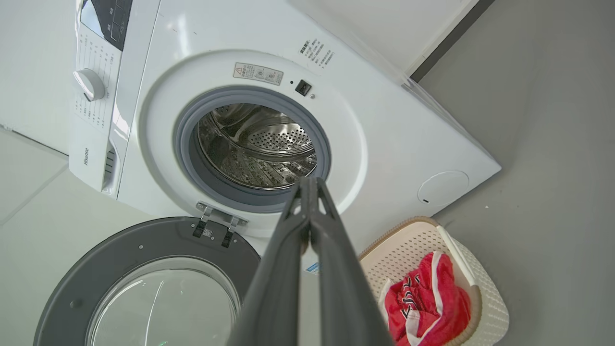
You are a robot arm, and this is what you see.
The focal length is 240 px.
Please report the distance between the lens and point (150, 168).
21in.

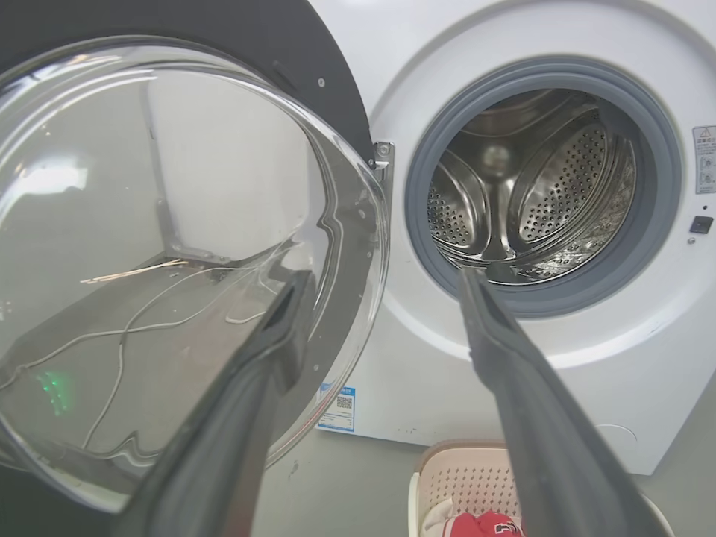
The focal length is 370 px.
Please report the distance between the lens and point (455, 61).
16in.

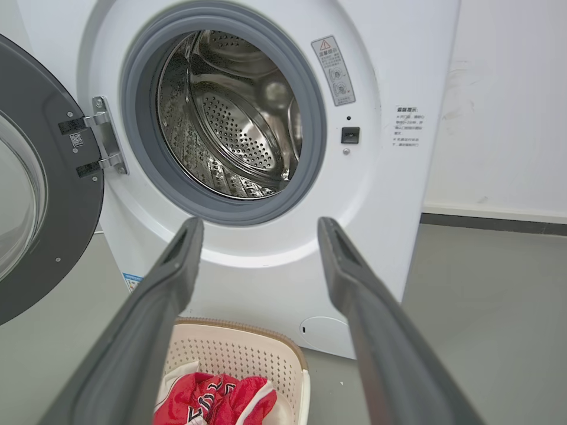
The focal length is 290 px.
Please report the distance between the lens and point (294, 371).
20in.

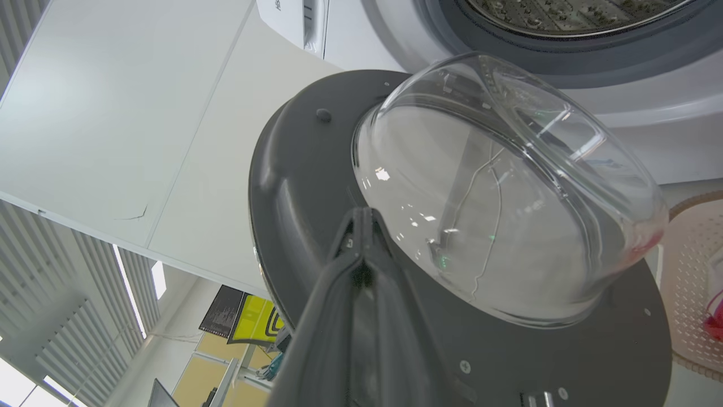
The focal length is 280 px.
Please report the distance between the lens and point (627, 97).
14in.

